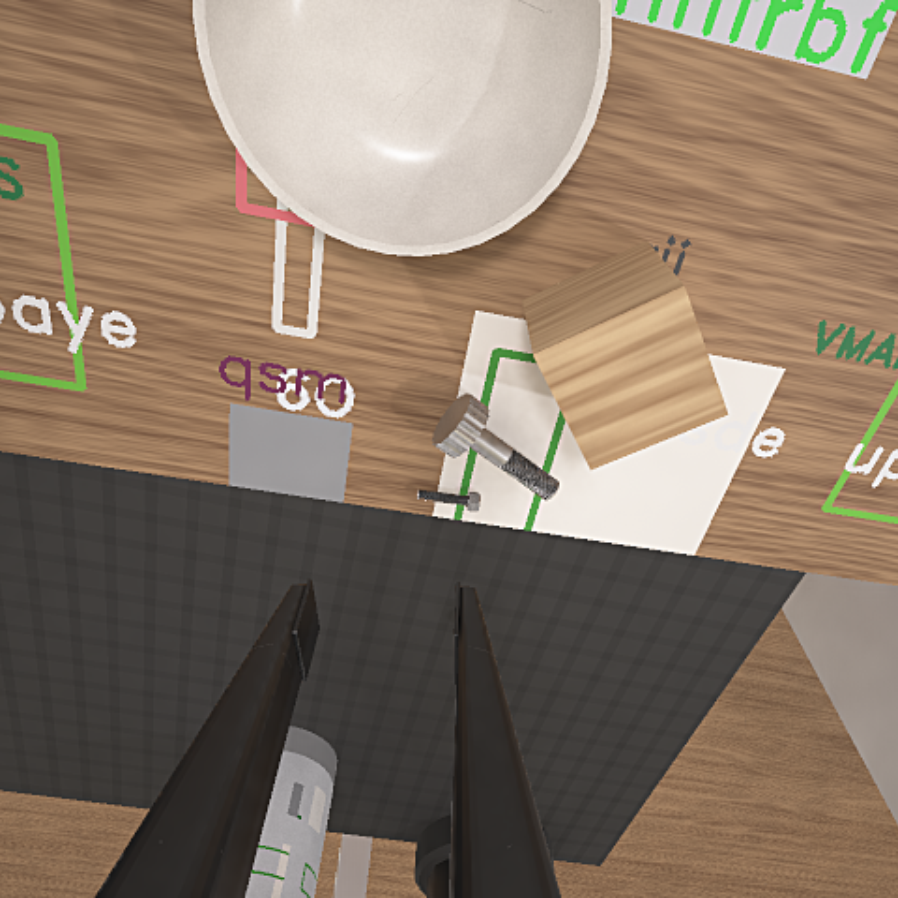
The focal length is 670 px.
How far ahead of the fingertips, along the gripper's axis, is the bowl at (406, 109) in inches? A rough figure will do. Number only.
5

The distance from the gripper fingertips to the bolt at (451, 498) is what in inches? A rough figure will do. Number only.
6

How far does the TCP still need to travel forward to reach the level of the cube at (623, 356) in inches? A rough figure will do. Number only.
3

